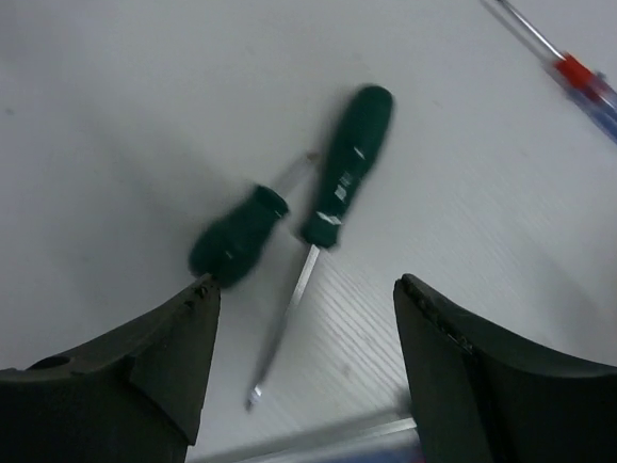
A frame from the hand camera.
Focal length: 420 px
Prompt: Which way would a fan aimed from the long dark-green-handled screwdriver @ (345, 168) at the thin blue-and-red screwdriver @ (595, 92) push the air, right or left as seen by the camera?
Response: Right.

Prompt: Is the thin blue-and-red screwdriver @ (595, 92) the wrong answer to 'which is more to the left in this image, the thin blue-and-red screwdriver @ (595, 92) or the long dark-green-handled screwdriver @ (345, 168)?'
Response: Yes.

